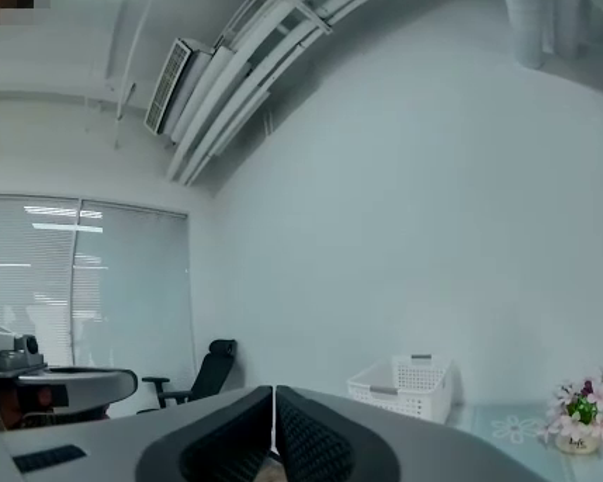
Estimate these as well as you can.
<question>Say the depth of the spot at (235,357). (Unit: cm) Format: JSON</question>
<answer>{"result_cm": 160.7}</answer>
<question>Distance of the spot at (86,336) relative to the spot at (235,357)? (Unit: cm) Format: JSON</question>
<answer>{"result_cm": 129.3}</answer>
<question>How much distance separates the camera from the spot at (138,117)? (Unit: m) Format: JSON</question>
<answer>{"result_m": 1.998}</answer>
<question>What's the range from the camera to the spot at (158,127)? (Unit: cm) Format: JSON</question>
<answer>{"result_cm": 155.2}</answer>
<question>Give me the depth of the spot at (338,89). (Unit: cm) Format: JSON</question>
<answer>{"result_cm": 126.5}</answer>
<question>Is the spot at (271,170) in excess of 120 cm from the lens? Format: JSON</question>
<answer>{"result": true}</answer>
